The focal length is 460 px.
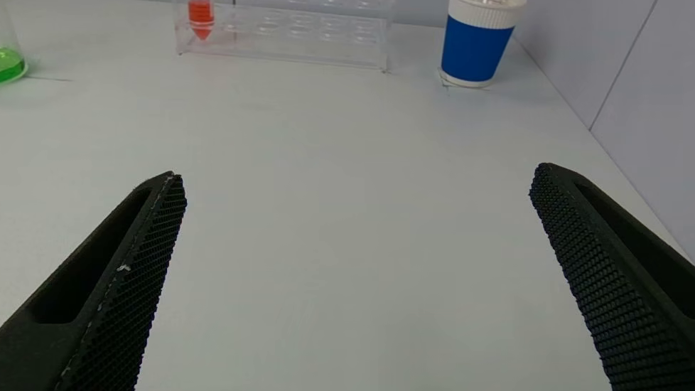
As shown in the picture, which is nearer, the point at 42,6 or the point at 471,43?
the point at 471,43

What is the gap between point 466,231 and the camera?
32.9cm

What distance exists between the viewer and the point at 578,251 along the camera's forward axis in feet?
0.344

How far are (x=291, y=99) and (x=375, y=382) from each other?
11.68 inches

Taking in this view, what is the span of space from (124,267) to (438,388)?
0.189 metres

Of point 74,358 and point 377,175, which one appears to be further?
point 377,175

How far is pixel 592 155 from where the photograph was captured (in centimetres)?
43.3

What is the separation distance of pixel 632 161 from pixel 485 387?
272 millimetres

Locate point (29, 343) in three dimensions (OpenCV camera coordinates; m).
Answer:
(-0.050, 0.023, 0.070)

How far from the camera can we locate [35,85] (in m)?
0.422

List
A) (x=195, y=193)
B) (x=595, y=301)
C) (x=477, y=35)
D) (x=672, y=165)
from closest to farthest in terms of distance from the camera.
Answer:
(x=595, y=301) < (x=195, y=193) < (x=672, y=165) < (x=477, y=35)

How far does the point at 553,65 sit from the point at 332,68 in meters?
0.259

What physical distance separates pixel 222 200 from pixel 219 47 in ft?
0.876

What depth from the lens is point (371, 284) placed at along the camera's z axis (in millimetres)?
282

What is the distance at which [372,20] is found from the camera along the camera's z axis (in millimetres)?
613

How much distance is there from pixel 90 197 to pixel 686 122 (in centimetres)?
43.2

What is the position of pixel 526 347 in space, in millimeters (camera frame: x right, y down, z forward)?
(98, 84, 258)

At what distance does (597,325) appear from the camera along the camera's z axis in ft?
0.319

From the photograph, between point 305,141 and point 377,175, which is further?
point 305,141

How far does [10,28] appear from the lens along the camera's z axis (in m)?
0.415

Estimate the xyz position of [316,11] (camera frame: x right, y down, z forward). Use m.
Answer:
(-0.045, -0.265, 0.665)

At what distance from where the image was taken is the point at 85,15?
1.880ft

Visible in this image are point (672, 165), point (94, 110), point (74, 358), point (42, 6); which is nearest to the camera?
point (74, 358)
